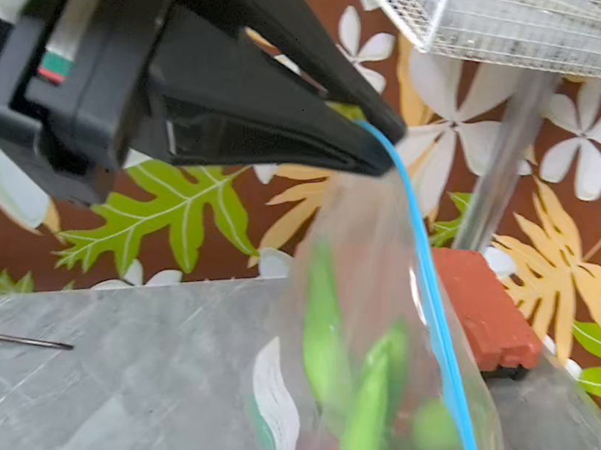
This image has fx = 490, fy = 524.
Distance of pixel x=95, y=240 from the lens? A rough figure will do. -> Its depth is about 0.61 m.
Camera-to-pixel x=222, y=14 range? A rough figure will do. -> 0.15 m from the camera.
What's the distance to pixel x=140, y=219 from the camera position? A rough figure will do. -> Close to 0.61 m.
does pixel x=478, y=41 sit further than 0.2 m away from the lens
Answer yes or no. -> Yes
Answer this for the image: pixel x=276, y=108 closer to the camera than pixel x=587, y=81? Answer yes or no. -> Yes
